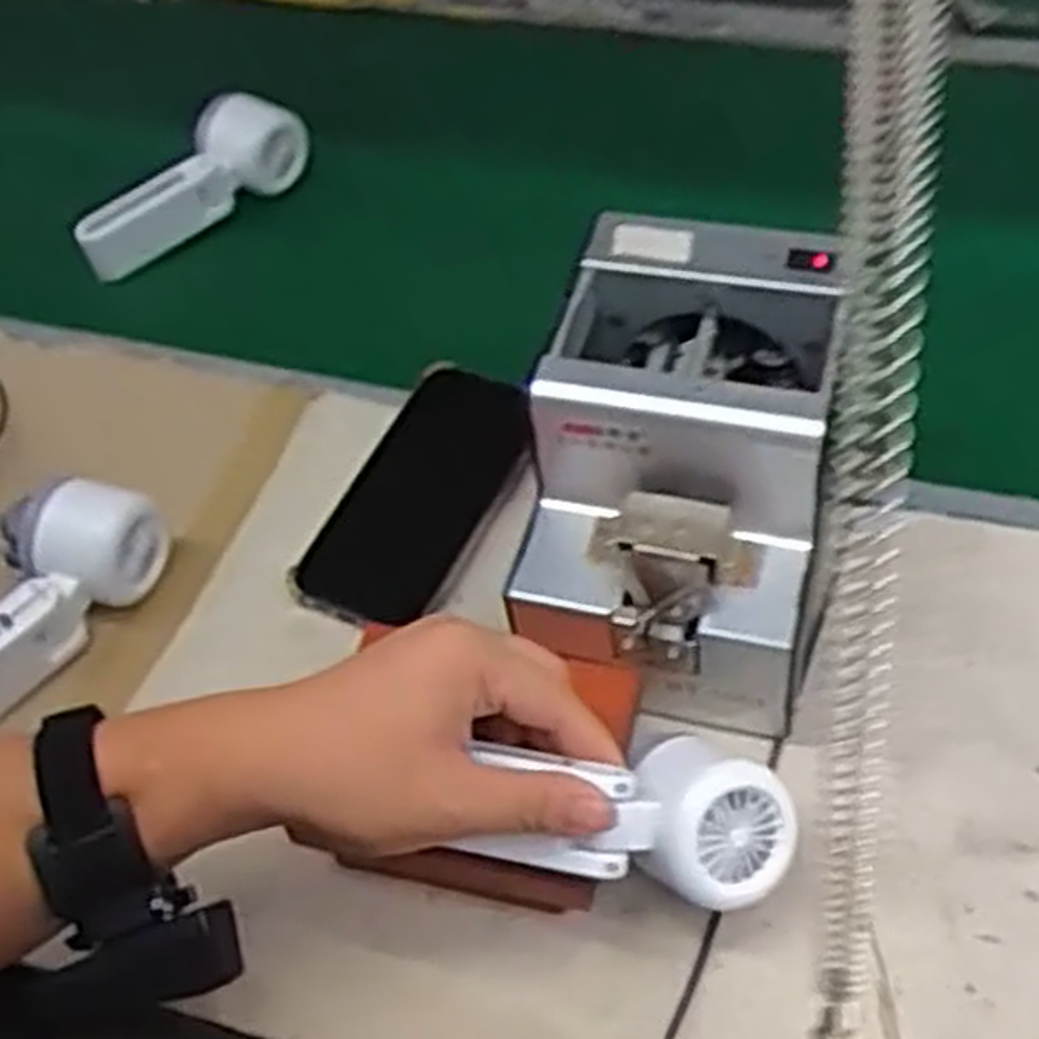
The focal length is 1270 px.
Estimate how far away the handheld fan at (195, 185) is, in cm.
87.8
